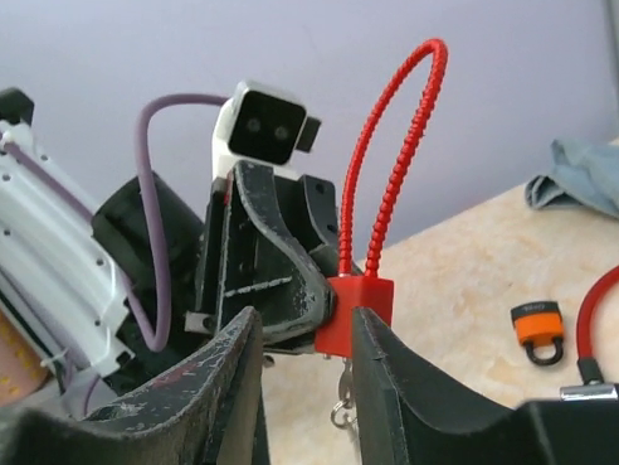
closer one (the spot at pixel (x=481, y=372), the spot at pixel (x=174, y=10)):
The spot at pixel (x=481, y=372).
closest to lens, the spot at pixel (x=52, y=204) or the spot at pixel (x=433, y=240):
The spot at pixel (x=52, y=204).
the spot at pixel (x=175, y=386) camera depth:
8.7cm.
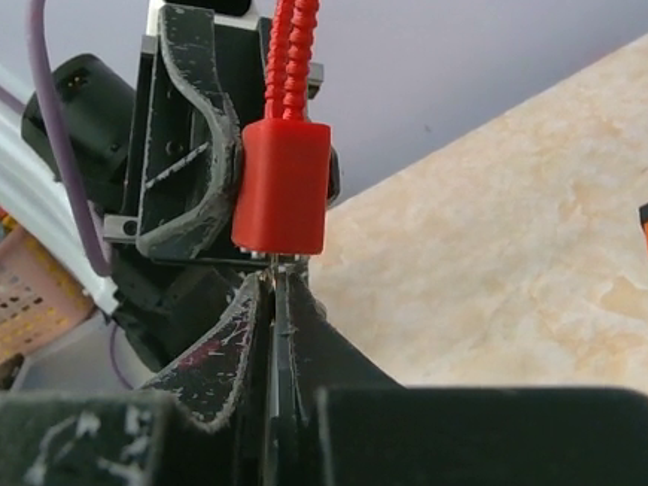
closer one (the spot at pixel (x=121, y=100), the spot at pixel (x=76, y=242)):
The spot at pixel (x=121, y=100).
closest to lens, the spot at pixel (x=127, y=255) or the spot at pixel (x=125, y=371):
The spot at pixel (x=127, y=255).
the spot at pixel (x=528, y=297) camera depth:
44.0cm.
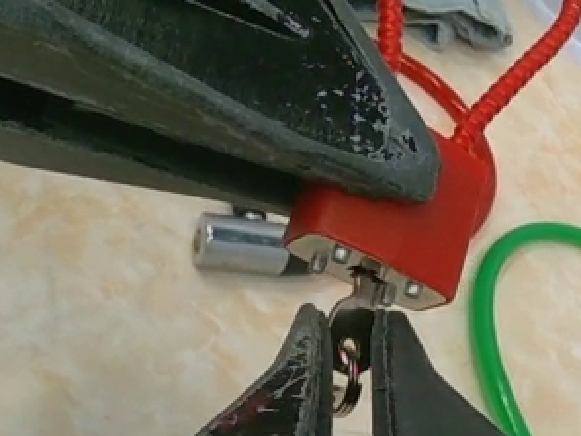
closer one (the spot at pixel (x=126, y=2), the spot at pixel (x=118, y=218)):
The spot at pixel (x=126, y=2).
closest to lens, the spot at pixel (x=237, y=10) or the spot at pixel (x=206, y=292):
The spot at pixel (x=237, y=10).
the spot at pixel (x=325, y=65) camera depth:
13.5cm.
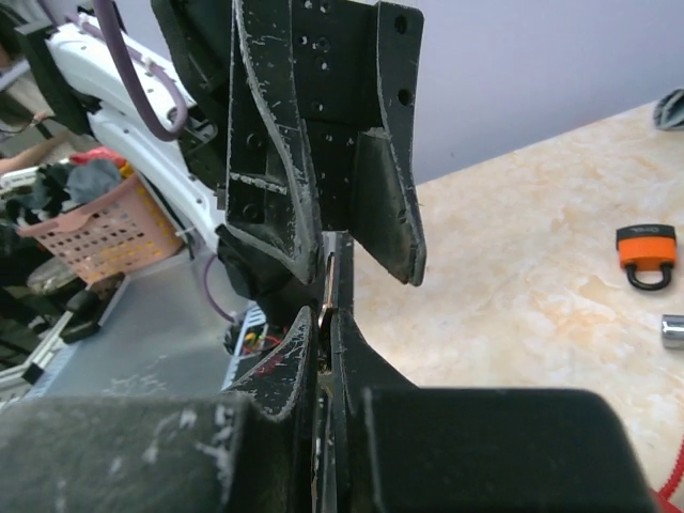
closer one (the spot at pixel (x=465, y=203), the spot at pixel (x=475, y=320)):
The spot at pixel (x=475, y=320).
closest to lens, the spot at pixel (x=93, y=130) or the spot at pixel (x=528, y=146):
The spot at pixel (x=93, y=130).
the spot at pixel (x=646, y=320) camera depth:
34.1cm.
